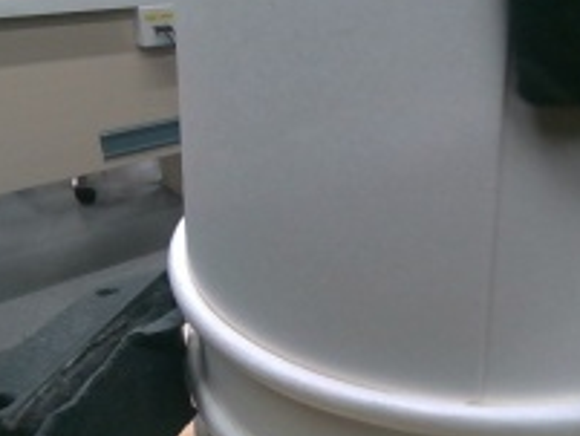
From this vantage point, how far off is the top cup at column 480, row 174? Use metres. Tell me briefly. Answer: About 0.050 m.
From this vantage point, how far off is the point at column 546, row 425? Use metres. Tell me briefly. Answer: About 0.054 m.
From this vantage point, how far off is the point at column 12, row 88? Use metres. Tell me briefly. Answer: About 1.379 m.
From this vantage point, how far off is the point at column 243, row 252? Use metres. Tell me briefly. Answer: About 0.066 m.
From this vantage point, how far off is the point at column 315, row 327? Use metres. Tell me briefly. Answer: About 0.062 m.
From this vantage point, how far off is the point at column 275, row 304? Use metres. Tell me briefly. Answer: About 0.065 m.
